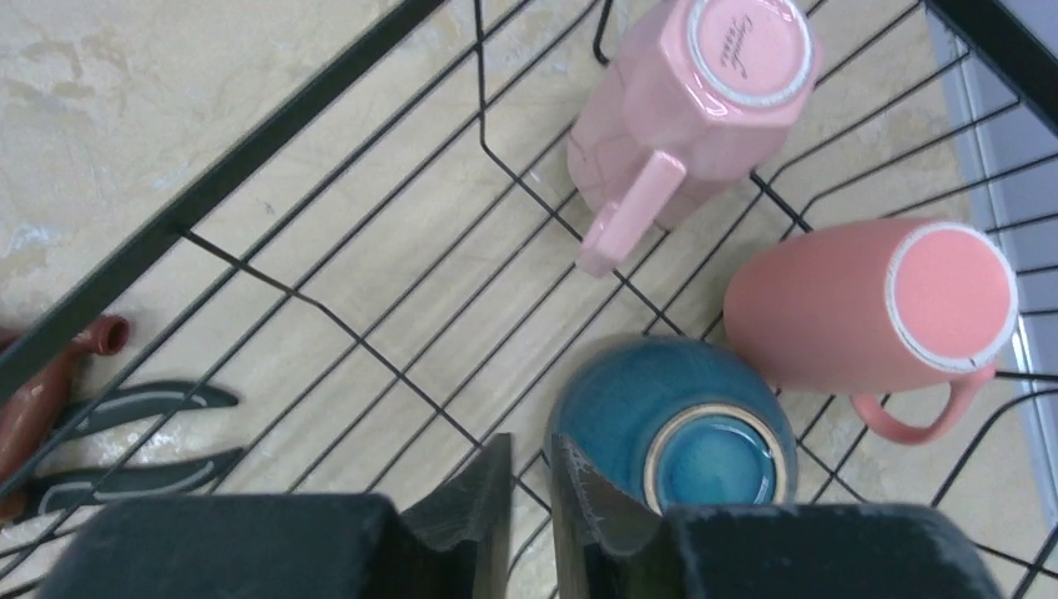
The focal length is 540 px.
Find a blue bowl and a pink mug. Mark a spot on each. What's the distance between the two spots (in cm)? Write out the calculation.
Blue bowl: at (666, 412), depth ≈ 20.3 cm
Pink mug: at (872, 306), depth ≈ 20.2 cm
Difference in the image plane ≈ 8.7 cm
Depth difference = 20.3 − 20.2 = 0.1 cm
Straight-line distance = √(difference in the image plane² + depth difference²) = √(8.7² + 0.1²) = 8.7 cm
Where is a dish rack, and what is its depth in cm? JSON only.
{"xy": [678, 267], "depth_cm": 31.6}
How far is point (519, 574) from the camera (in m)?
0.285
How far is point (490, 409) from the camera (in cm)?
29.2
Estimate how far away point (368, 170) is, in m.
0.297
